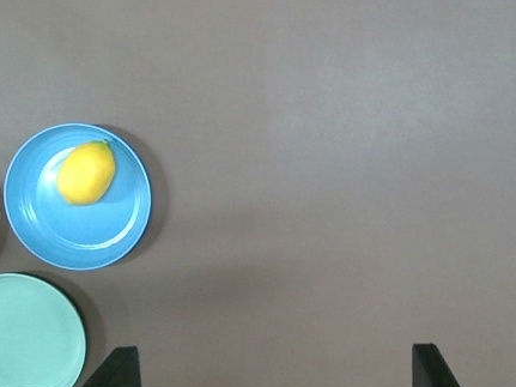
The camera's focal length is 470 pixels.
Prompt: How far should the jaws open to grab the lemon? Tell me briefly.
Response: Looks like 3.2 inches.

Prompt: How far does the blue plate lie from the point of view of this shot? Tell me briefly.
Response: 25.0 inches from the camera.

